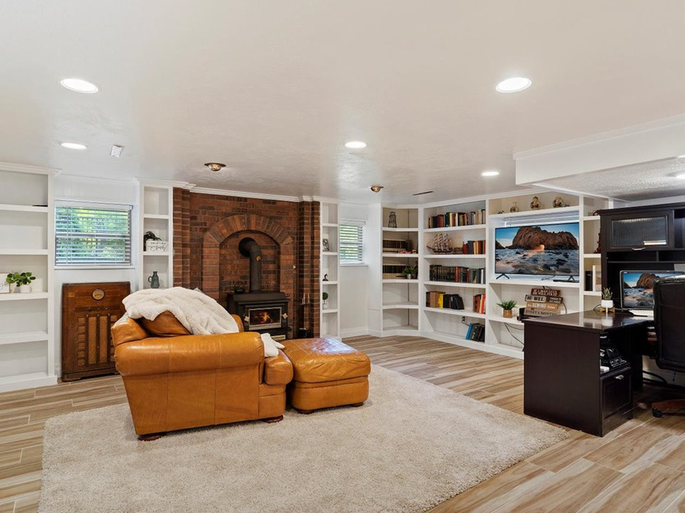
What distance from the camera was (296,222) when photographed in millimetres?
6259

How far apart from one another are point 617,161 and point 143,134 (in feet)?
11.3

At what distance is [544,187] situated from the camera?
153 inches

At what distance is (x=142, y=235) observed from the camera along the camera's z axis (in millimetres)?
4771

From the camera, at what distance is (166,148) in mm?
3448

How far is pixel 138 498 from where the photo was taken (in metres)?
2.22

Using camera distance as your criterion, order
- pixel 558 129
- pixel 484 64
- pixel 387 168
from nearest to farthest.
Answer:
pixel 484 64
pixel 558 129
pixel 387 168

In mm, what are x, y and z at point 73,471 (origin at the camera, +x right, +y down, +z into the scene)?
(-1611, 1286, 2493)

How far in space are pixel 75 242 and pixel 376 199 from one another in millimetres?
4075

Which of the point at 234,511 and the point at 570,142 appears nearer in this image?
the point at 234,511

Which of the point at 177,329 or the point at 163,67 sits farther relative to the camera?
the point at 177,329

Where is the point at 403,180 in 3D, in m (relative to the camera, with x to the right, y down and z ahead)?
(0.69, -0.88, 4.80)

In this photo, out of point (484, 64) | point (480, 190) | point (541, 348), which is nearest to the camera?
point (484, 64)

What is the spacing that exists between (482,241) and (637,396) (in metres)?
2.75

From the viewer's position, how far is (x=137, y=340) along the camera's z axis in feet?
9.61

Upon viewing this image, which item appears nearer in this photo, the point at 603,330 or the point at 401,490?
the point at 401,490

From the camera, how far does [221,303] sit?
563cm

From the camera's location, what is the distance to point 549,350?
3407mm

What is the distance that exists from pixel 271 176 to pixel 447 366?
10.1ft

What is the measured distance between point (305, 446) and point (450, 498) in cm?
100

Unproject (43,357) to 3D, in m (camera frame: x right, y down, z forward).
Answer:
(-3.17, 1.07, 4.39)

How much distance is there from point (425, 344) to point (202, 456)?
4.27m

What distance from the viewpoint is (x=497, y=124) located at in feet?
9.22
